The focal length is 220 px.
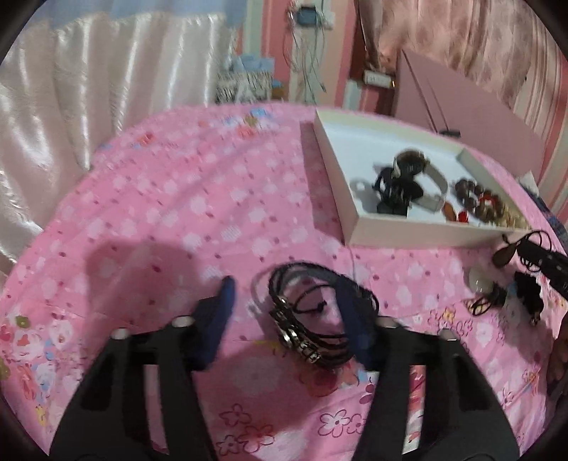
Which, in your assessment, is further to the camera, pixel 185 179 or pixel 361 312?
pixel 185 179

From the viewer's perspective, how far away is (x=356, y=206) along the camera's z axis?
0.146m

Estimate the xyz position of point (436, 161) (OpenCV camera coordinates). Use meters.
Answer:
(0.266, -0.112, 0.305)

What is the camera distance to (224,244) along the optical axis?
6.17 inches

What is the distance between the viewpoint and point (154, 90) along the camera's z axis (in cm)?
36.1

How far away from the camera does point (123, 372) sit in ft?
0.139

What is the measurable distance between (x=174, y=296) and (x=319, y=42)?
1147mm

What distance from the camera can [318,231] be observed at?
17.4 centimetres

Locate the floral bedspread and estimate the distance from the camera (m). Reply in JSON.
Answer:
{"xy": [177, 199], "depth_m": 0.179}

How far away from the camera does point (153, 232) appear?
15.0 cm

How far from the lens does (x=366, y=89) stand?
36.44 inches

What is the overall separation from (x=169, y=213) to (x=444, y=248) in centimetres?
25.2

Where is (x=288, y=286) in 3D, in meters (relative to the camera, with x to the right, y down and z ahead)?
(0.003, 0.039, 0.139)

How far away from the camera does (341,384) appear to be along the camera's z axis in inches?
3.74

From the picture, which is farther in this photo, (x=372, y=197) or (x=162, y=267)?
(x=372, y=197)

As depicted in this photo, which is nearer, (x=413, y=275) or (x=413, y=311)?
(x=413, y=311)

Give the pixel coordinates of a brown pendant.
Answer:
(503, 255)

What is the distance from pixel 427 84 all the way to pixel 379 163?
1.016 m

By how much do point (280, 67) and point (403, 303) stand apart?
3.653ft
